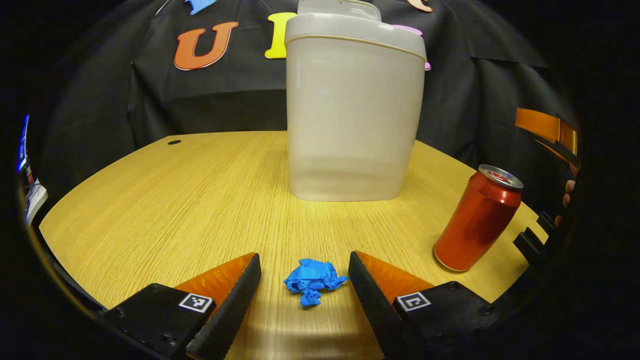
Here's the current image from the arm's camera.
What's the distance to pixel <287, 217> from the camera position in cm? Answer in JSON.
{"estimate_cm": 22.7}
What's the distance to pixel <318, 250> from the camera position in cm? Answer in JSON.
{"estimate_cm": 18.0}
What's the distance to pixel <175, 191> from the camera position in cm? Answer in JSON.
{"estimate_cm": 24.7}
